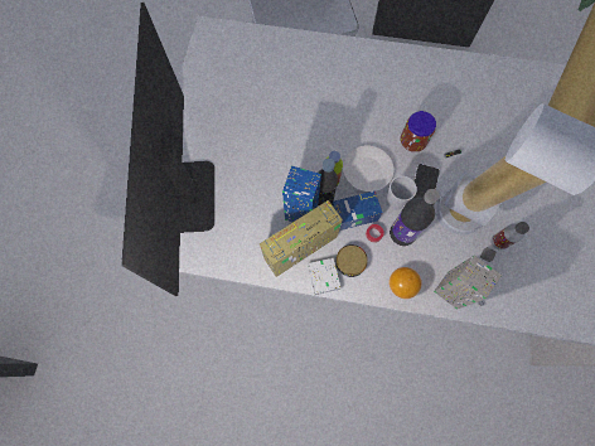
Weighing the box seen at [300, 193] against the spot at pixel [395, 237] for camera distance, the nearer is the box seen at [300, 193].
The depth at the can seen at [351, 261] is 1.22 m.
Between the spot at pixel [516, 233] and the spot at pixel [184, 297], the greater distance from the camera belongs to the spot at pixel [184, 297].
The actual distance between the box seen at [300, 193] and the can seen at [351, 261] is close to 0.27 m.
Seen from the camera, the spot at pixel [354, 266] lies at a depth of 1.21 m.
Relative to the camera, the spot at pixel [168, 95] sits at a depth of 1.15 m.
The spot at pixel [354, 266] and the spot at pixel [395, 237] sit about 0.14 m from each other.
Along the optical axis, the spot at pixel [340, 334] is offset behind the spot at pixel [139, 160] by 1.07 m.
